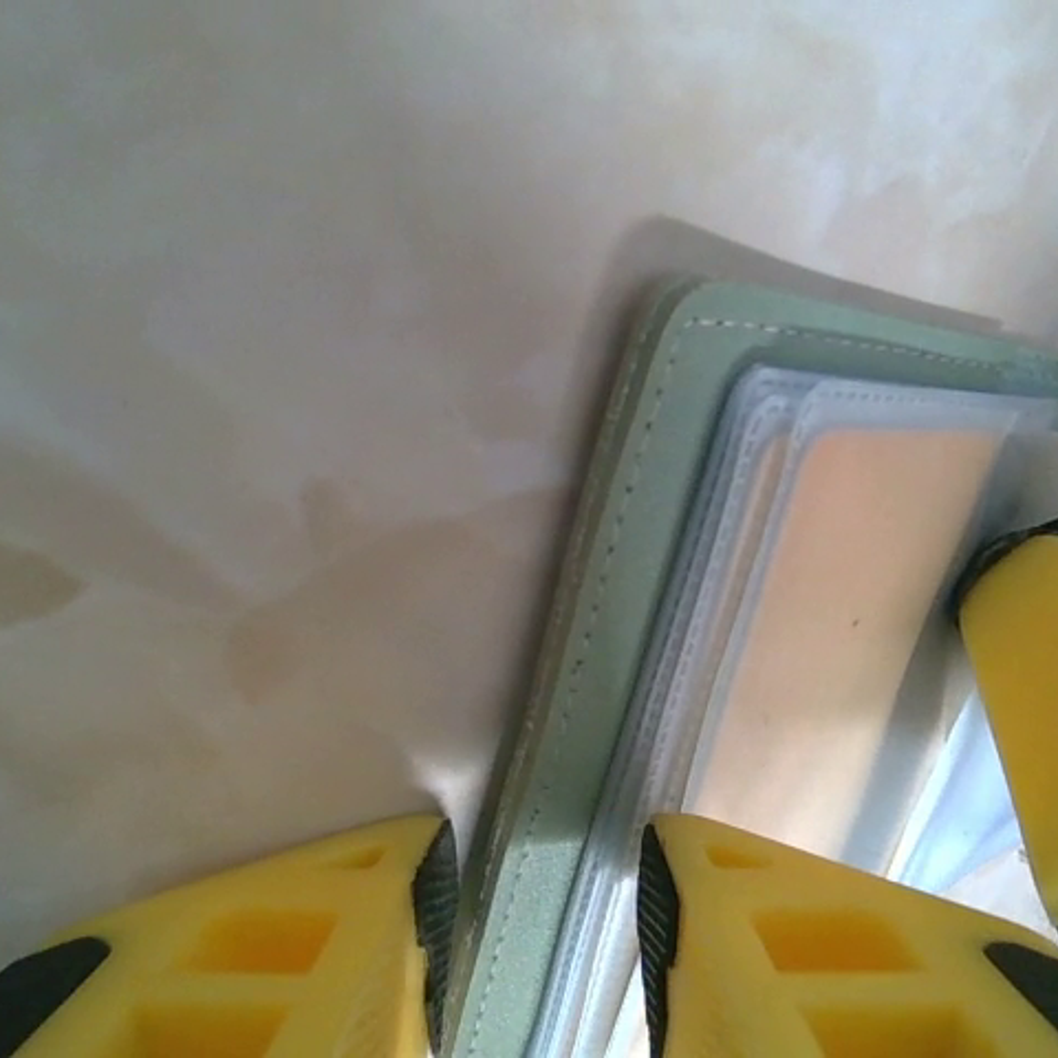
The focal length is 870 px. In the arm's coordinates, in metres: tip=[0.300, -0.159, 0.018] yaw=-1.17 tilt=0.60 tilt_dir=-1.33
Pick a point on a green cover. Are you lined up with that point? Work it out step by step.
Green cover: at (587, 662)
Where the gripper would land if lowered straight down: (527, 829)
Gap right in the image ~ 0.008 m
Gap up in the image ~ 0.021 m
Image right, in the arm's axes = (cos(yaw), sin(yaw)) = (cos(-1.17), sin(-1.17)) = (0.390, -0.921)
Image up, in the arm's axes = (-sin(yaw), cos(yaw)) = (0.921, 0.390)
Move = gap right * image right + gap up * image up = 0.008 * (0.390, -0.921) + 0.021 * (0.921, 0.390) = (0.022, 0.001) m
Target = tip + move = (0.300, -0.159) + (0.022, 0.001) = (0.322, -0.158) m
Length of the move = sqrt(0.022**2 + 0.001**2) = 0.022 m
Lined up (within 0.02 m)? 0.022 >= 0.02, so no
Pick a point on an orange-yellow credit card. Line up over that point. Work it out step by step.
Orange-yellow credit card: at (840, 618)
Where the gripper would land if lowered straight down: (527, 829)
Gap right in the image ~ 0.046 m
Gap up in the image ~ 0.012 m
Image right, in the arm's axes = (cos(yaw), sin(yaw)) = (cos(-1.17), sin(-1.17)) = (0.390, -0.921)
Image up, in the arm's axes = (-sin(yaw), cos(yaw)) = (0.921, 0.390)
Move = gap right * image right + gap up * image up = 0.046 * (0.390, -0.921) + 0.012 * (0.921, 0.390) = (0.029, -0.038) m
Target = tip + move = (0.300, -0.159) + (0.029, -0.038) = (0.329, -0.197) m
Length of the move = sqrt(0.029**2 + (-0.038)**2) = 0.048 m
Already lined up (within 0.02 m)? 0.048 >= 0.02, so no
